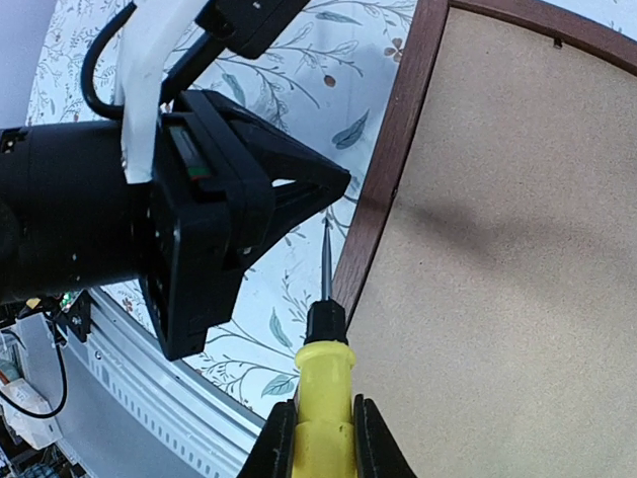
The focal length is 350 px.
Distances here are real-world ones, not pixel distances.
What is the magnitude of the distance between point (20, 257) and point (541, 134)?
20.5 centimetres

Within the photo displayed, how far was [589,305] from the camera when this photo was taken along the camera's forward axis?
0.449 feet

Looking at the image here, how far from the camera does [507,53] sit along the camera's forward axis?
135 millimetres

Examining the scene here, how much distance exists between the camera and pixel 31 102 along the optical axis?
333 millimetres

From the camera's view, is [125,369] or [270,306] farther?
[125,369]

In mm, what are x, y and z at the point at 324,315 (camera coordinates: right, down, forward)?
(2, 25, 113)

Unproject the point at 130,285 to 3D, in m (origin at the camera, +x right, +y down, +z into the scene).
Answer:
(-0.170, 0.041, 0.278)

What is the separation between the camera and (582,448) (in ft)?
0.468

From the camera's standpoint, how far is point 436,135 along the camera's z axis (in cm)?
15.7

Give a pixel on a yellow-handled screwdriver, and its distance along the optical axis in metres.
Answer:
(323,402), 0.087 metres

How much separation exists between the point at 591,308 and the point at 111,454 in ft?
1.930

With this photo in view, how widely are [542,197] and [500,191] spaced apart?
0.071 feet

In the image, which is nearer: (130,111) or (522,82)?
(130,111)

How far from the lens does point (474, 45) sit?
0.462 feet

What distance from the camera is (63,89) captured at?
0.961ft

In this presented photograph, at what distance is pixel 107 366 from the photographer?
1.059 feet

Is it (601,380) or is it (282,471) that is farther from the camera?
(601,380)

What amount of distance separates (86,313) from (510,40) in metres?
0.434
